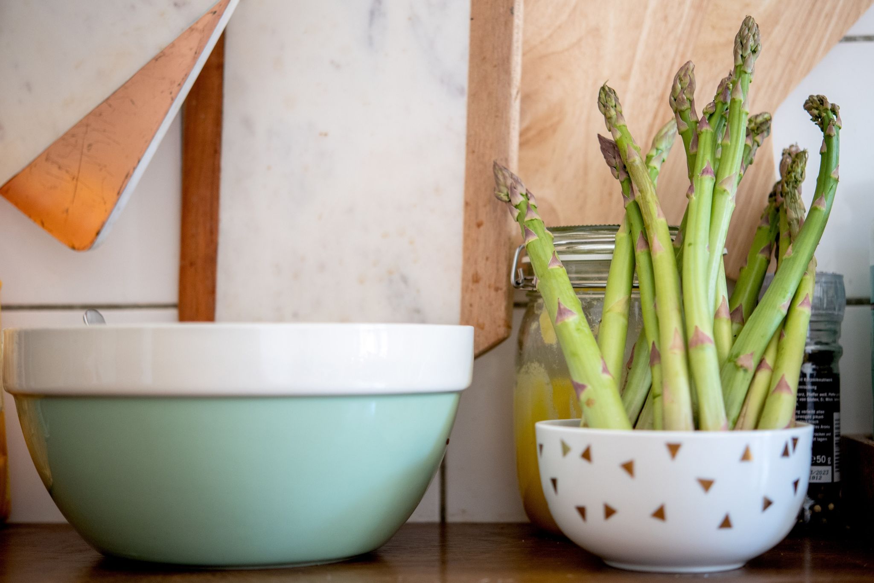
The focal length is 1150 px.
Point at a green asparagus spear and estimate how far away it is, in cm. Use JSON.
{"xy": [661, 270], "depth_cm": 55.1}
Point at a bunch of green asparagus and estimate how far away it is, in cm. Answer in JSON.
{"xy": [687, 268], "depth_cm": 54.7}
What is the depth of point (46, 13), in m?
0.66
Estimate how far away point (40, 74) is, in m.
0.66
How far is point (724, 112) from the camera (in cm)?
58.4
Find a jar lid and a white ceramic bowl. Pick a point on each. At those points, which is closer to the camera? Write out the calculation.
Jar lid: pixel (575, 256), depth ≈ 62.8 cm
White ceramic bowl: pixel (675, 493), depth ≈ 50.4 cm
Comparison: 50.4 < 62.8
Closer: white ceramic bowl
